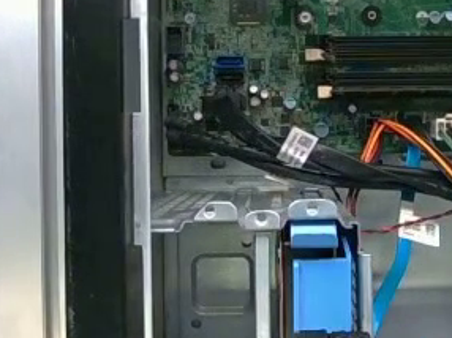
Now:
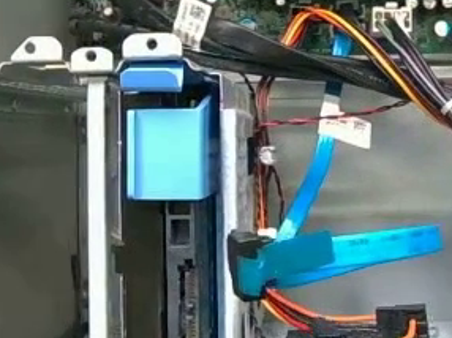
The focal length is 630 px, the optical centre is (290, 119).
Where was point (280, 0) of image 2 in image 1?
[352, 108]
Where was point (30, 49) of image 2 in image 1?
[209, 211]
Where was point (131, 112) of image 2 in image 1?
[297, 262]
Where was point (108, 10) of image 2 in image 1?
[197, 115]
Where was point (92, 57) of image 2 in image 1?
[262, 218]
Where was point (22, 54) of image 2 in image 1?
[203, 215]
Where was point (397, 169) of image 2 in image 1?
[446, 249]
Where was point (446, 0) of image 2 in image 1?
out of view
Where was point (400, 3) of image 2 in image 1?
out of view
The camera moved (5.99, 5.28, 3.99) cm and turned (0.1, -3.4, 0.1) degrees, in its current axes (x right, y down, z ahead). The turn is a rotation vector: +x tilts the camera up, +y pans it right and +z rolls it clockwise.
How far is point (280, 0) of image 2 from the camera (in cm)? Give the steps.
In image 1: (352, 108)
Lens distortion: small
Without the rotation = (352, 108) rotated by (-0.1, 3.4, -0.1) degrees = (390, 109)
Disparity in x = 390 - 280 = 110 px
Pixels from centre = 390 - 290 = 100 px
Depth = (focal length * move right - pixels from centre * move ahead) / disparity = (630 * 5.99 - 100 * 3.99) / 110 = (3773.7 - 399) / 110 = 3374.7 / 110 = 30.7 cm
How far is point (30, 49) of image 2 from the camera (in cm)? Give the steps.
In image 1: (209, 211)
Lens distortion: small
Without the rotation = (209, 211) rotated by (-0.1, 3.4, -0.1) degrees = (247, 212)
Disparity in x = 247 - 30 = 217 px
Pixels from centre = 247 - 290 = -43 px
Depth = (focal length * move right - pixels from centre * move ahead) / disparity = (630 * 5.99 - (-43) * 3.99) / 217 = (3773.7 - (-171.57)) / 217 = 3945.27 / 217 = 18.2 cm
